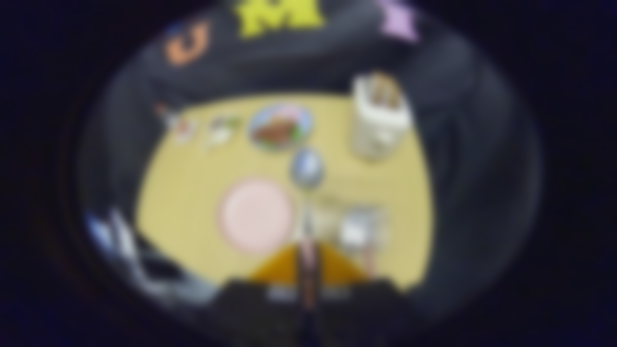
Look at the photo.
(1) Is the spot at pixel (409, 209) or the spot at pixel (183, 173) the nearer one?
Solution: the spot at pixel (409, 209)
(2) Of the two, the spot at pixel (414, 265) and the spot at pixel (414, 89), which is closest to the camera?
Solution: the spot at pixel (414, 265)
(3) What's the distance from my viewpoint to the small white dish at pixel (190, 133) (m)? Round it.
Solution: 0.46 metres
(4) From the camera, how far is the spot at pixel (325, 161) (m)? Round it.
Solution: 0.41 metres
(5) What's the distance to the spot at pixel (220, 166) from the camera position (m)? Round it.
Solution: 0.41 metres
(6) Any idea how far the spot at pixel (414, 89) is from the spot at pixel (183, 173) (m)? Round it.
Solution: 1.03 metres
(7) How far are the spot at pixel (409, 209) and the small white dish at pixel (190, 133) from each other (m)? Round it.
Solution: 0.82 metres
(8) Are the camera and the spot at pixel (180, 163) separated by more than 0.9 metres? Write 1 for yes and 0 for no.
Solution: 0
